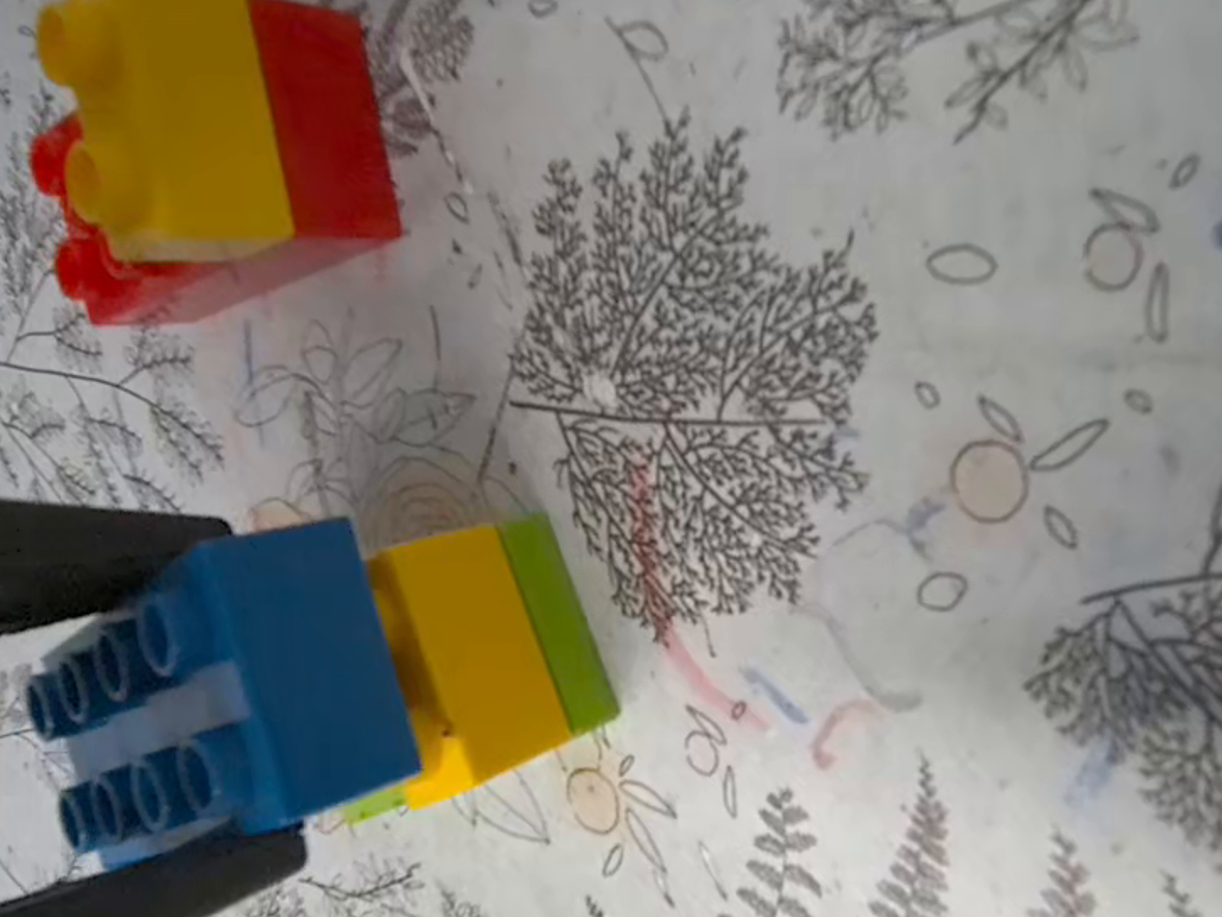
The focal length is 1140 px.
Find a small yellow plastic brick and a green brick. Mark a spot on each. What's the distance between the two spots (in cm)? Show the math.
Small yellow plastic brick: pixel (145, 43), depth ≈ 14.6 cm
Green brick: pixel (539, 571), depth ≈ 16.6 cm
Difference in the image plane ≈ 7.9 cm
Depth difference = 16.6 − 14.6 = 2.0 cm
Distance = √(difference in the image plane² + depth difference²) = √(7.9² + 2.0²) = 8.1 cm
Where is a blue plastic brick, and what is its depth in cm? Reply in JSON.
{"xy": [223, 711], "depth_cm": 13.1}
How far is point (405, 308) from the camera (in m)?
0.18
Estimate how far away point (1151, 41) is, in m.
0.11
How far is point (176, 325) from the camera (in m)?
0.22
